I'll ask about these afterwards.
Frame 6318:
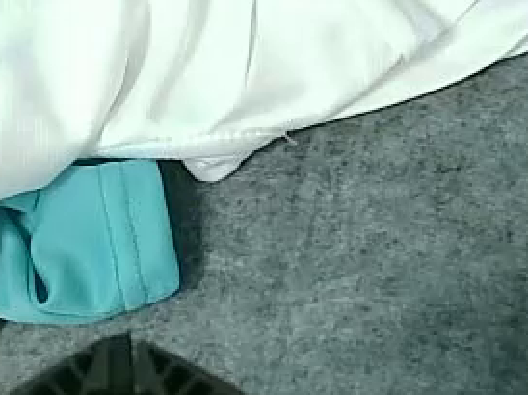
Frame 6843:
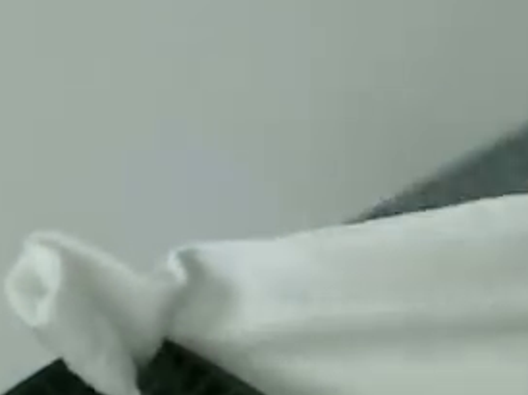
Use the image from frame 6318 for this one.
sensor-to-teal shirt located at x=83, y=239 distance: 0.249m
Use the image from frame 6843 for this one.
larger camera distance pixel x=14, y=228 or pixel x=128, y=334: pixel x=14, y=228
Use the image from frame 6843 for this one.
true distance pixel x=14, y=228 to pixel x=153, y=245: 0.087m
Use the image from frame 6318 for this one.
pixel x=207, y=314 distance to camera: 0.253m
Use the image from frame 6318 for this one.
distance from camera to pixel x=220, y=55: 0.250m
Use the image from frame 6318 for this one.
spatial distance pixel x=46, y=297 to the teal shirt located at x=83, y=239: 0.021m
